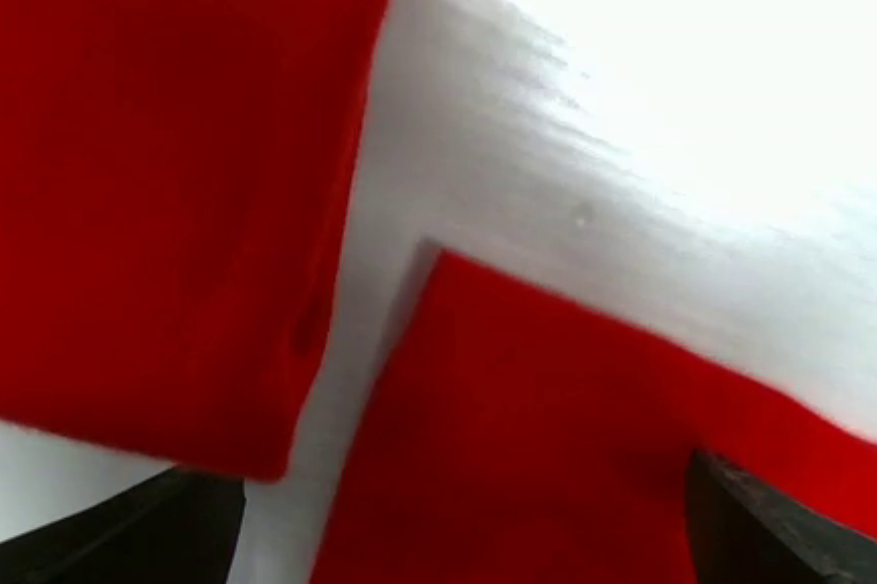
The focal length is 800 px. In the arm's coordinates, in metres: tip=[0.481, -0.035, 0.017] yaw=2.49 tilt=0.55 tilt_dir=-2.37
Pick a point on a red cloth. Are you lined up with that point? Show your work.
Red cloth: pixel (110, 79)
Spot straight below the gripper: (458, 461)
Gap right in the picture: about -0.034 m
Gap up in the picture: about 0.068 m
Picture right, in the arm's axes = (cos(yaw), sin(yaw)) = (cos(2.49), sin(2.49)) = (-0.795, 0.606)
Picture up, in the arm's axes = (-sin(yaw), cos(yaw)) = (-0.606, -0.795)
Move = gap right * picture right + gap up * picture up = -0.034 * (-0.795, 0.606) + 0.068 * (-0.606, -0.795) = (-0.014, -0.075) m
Target = tip + move = (0.481, -0.035) + (-0.014, -0.075) = (0.467, -0.110) m
Distance to move = sqrt((-0.014)^2 + (-0.075)^2) = 0.076 m
Lined up (within 0.02 m)? 0.076 >= 0.02, so no
